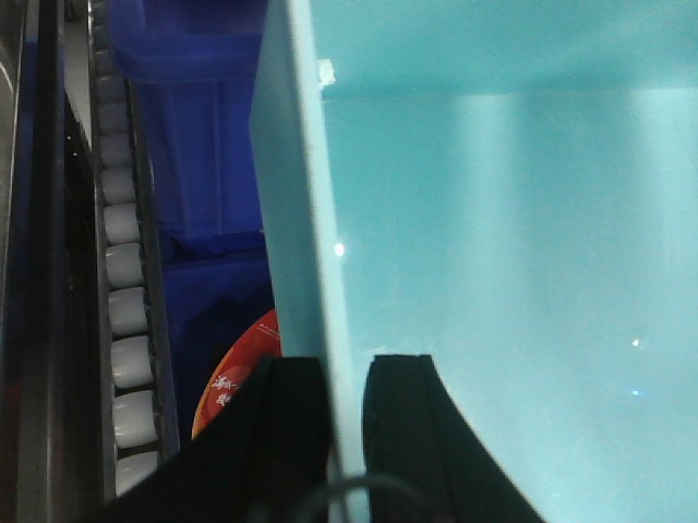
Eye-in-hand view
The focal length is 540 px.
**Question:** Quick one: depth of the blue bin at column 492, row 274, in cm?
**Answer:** 22.3cm.

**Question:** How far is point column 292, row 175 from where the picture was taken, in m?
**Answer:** 0.133m.

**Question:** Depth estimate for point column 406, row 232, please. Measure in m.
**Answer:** 0.219m.

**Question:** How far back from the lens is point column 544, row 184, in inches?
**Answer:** 9.3in.

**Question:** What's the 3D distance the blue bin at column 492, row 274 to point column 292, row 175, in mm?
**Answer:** 121mm.

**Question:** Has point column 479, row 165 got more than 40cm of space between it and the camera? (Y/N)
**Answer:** N.

